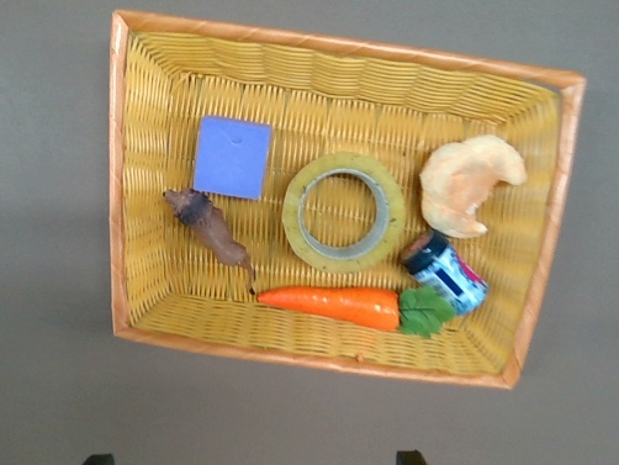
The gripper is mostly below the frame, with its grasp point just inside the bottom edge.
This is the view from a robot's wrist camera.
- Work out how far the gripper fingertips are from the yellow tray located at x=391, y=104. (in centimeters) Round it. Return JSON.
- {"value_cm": 38}
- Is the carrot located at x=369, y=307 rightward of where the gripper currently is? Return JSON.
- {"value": true}
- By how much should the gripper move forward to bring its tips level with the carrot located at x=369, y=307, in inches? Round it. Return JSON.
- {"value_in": 12}
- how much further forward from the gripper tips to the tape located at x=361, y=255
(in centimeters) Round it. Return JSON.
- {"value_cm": 28}
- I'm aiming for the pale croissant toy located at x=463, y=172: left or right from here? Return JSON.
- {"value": "right"}
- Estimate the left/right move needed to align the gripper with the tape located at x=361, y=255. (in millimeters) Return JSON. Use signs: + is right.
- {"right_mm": 80}
